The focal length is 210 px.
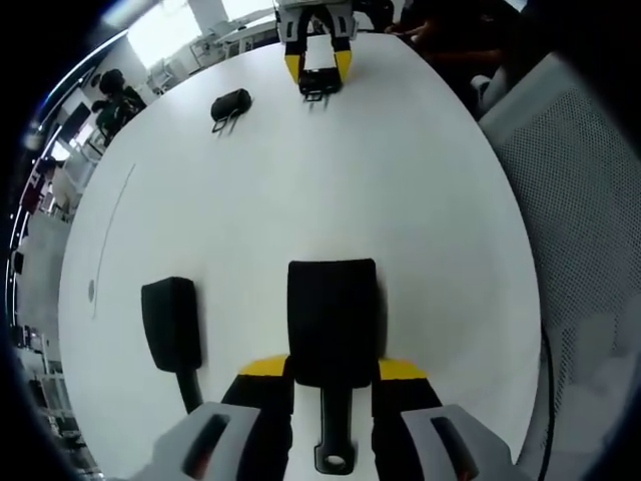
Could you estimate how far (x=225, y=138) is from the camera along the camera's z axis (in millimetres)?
204

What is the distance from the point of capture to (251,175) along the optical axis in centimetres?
17.8

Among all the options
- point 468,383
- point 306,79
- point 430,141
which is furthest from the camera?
point 306,79

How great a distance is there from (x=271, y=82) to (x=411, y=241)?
0.312m

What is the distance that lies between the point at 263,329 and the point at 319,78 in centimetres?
27.9

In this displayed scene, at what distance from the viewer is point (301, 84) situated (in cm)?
20.1

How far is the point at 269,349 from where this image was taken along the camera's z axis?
133 mm

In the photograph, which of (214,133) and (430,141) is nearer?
(430,141)

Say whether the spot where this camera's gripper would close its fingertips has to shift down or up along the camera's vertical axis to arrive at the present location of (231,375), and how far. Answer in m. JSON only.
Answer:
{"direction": "down", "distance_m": 0.030}

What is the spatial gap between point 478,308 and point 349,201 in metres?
0.127

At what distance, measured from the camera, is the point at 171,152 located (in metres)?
0.219

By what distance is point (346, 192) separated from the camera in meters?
0.161

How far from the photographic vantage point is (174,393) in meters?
0.126

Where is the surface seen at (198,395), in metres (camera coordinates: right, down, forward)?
(-0.111, 0.116, 0.124)

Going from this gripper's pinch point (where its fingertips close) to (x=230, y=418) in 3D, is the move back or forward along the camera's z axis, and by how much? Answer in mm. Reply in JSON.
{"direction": "back", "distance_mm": 67}

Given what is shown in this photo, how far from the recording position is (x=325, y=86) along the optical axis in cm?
20.2

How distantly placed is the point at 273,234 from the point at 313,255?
1.41 inches

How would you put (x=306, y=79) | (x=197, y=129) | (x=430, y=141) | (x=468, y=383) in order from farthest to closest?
(x=197, y=129)
(x=306, y=79)
(x=430, y=141)
(x=468, y=383)

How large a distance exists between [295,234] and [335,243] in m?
0.030

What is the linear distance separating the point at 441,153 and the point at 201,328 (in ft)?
0.855

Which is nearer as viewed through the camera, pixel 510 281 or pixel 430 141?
pixel 510 281

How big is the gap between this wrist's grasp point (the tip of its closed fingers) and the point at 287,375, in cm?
3.7

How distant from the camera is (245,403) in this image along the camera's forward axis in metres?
0.060

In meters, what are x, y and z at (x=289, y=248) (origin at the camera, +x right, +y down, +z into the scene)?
(-0.030, -0.006, 0.153)

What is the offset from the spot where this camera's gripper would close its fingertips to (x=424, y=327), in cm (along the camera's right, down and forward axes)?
(5.9, -1.2, 1.1)

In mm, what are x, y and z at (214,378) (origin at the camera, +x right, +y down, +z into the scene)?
(-91, 96, 129)

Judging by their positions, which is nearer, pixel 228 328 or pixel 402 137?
pixel 228 328
